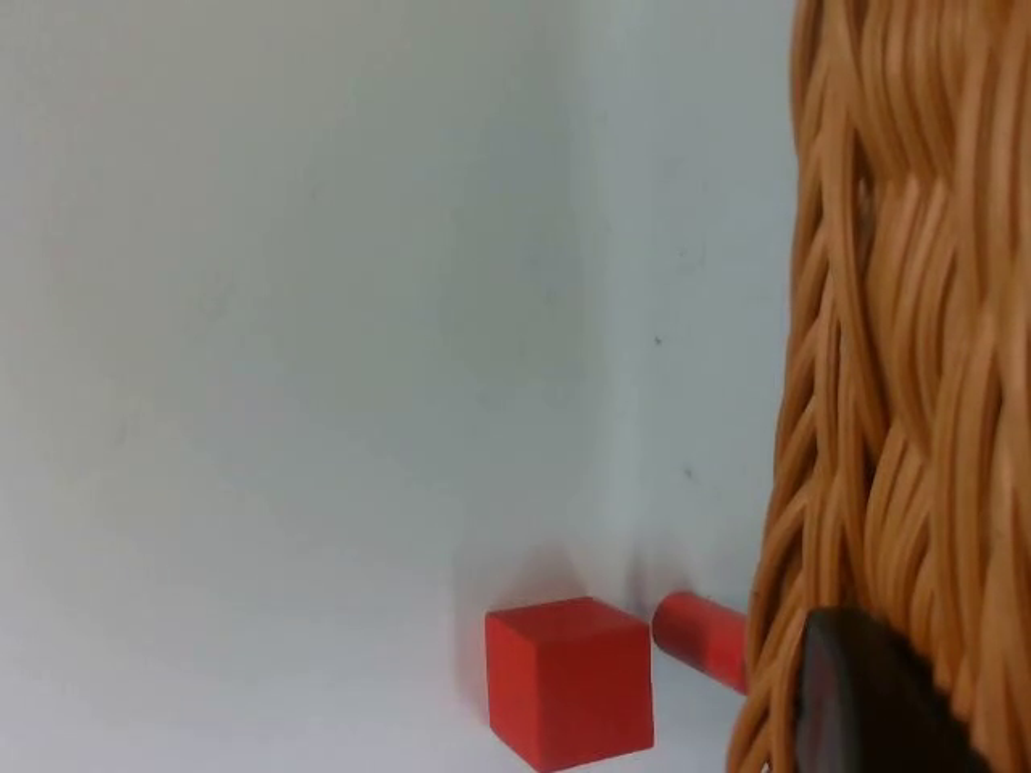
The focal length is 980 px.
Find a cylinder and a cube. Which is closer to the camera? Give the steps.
Cylinder: pixel (699, 633), depth ≈ 40.6 cm
Cube: pixel (572, 677), depth ≈ 36.4 cm
Depths: 36.4 < 40.6
Answer: cube
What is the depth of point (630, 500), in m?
0.430
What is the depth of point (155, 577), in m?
0.350
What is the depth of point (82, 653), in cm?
34.1
